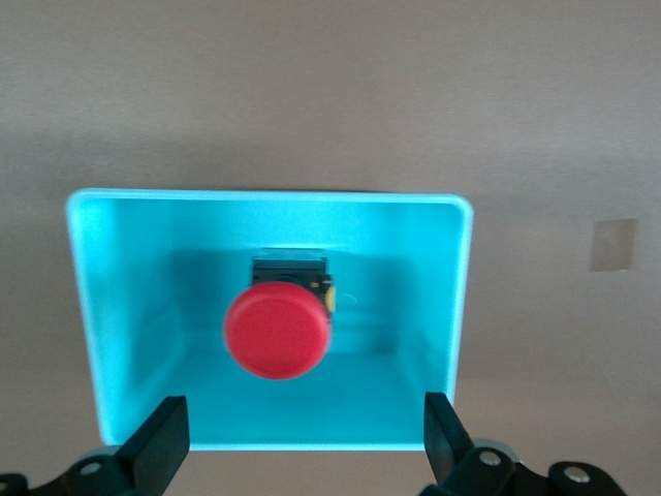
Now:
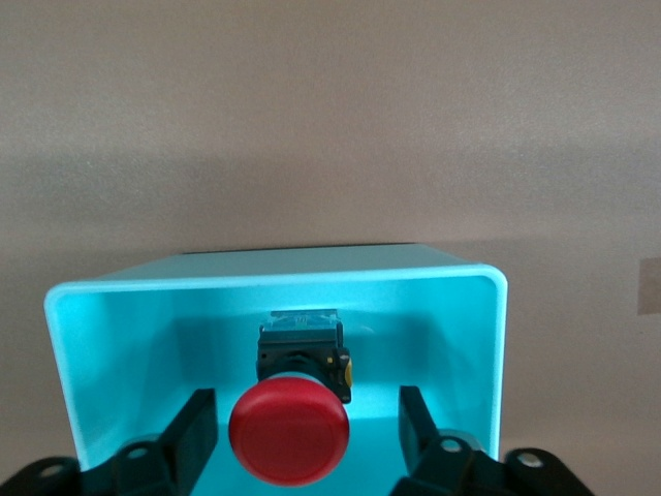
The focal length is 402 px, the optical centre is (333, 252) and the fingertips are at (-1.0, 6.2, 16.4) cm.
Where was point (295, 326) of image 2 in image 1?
[285, 257]
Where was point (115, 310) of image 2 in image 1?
[125, 221]
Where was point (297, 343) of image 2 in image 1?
[287, 268]
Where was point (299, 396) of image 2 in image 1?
[287, 298]
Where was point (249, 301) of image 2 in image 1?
[243, 235]
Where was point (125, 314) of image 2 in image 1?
[133, 228]
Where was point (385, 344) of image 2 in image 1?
[364, 286]
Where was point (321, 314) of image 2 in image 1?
[309, 252]
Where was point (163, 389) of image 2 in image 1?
[161, 307]
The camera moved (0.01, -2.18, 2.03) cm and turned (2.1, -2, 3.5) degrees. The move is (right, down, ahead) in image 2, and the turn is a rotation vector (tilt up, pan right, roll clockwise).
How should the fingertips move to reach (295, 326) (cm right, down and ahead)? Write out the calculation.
Same point in image 1: (285, 257)
Lens distortion: small
Corrected for the turn = (285, 257) rotated by (-2.1, 2, -3.5) degrees = (300, 274)
Shift in y = 274 - 326 = -52 px
Pixels from centre = 274 - 252 = 22 px
Depth = (focal length * move down - pixels from centre * move ahead) / shift = (402 * (-2.18) - 22 * 2.03) / (-52) = (-876.36 - 44.66) / (-52) = -921.02 / (-52) = 17.7 cm
Right of the camera = (x - centre x) * depth / focal length = (295 - 333) * 17.7 / 402 = -1.7 cm
Down from the camera = (y - centre y) * depth / focal length = (326 - 252) * 17.7 / 402 = 3.3 cm
Offset = (right, down, depth) - fingertips = (-1.7, 3.3, 17.7) - (-1.0, 6.2, 16.4) = (-0.7, -2.9, 1.3) cm
Would the fingertips close on that exact spot? no
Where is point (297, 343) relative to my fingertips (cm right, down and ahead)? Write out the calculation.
Same point in image 1: (287, 268)
Lens distortion: small
Corrected for the turn = (287, 268) rotated by (-2.1, 2, -3.5) degrees = (303, 285)
Shift in y = 285 - 343 = -58 px
Pixels from centre = 285 - 252 = 33 px
Depth = (focal length * move down - pixels from centre * move ahead) / shift = (402 * (-2.18) - 33 * 2.03) / (-58) = (-876.36 - 66.99) / (-58) = -943.35 / (-58) = 16.3 cm
Right of the camera = (x - centre x) * depth / focal length = (297 - 333) * 16.3 / 402 = -1.5 cm
Down from the camera = (y - centre y) * depth / focal length = (343 - 252) * 16.3 / 402 = 3.7 cm
Offset = (right, down, depth) - fingertips = (-1.5, 3.7, 16.3) - (-1.0, 6.2, 16.4) = (-0.5, -2.5, -0.1) cm
Would the fingertips close on that exact spot? no
